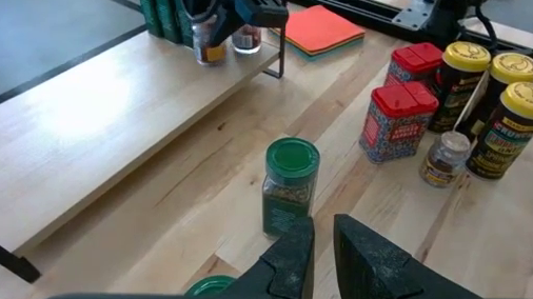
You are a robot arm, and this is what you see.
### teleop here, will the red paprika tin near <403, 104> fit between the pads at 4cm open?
No.

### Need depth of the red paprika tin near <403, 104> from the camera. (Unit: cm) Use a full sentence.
The image puts the red paprika tin near <403, 104> at a depth of 36.5cm.

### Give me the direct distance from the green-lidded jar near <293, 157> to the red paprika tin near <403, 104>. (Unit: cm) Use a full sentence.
The segment joining the green-lidded jar near <293, 157> and the red paprika tin near <403, 104> has a length of 16.1cm.

